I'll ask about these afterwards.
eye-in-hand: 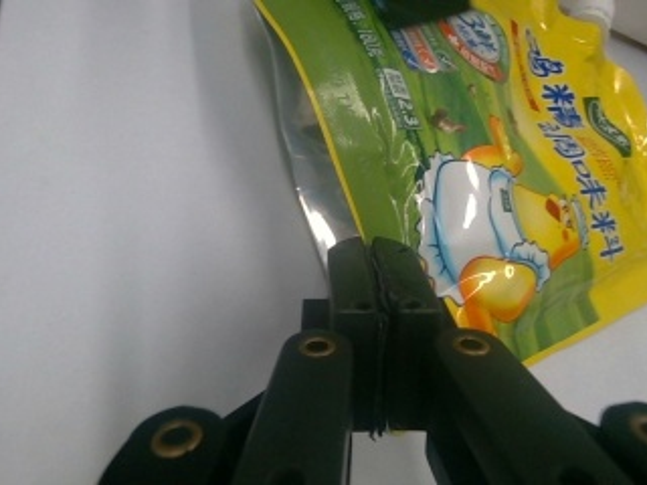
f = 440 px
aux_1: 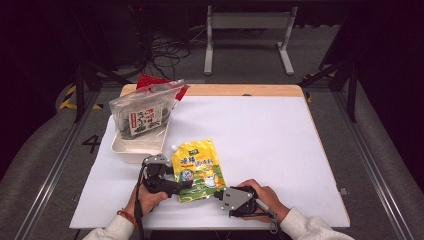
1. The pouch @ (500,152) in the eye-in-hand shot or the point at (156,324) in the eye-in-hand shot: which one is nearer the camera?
The point at (156,324) in the eye-in-hand shot.
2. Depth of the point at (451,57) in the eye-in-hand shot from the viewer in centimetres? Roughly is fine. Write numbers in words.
Thirteen centimetres.
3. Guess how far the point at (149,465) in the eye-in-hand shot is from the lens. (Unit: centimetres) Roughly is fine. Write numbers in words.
Five centimetres.
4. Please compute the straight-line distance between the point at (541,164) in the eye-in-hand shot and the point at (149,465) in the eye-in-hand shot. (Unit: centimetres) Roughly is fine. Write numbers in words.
Fourteen centimetres.
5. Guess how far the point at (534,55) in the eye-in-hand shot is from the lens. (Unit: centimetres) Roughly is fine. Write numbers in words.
Eighteen centimetres.
